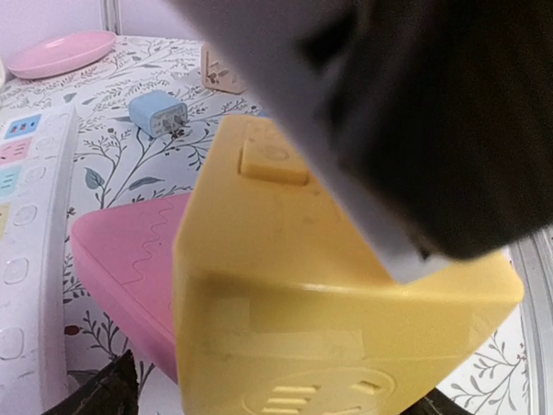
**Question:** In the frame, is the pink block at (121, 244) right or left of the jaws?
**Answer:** left

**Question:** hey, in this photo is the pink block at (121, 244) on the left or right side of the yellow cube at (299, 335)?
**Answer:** left

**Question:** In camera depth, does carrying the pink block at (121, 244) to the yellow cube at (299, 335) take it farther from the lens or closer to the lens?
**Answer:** closer

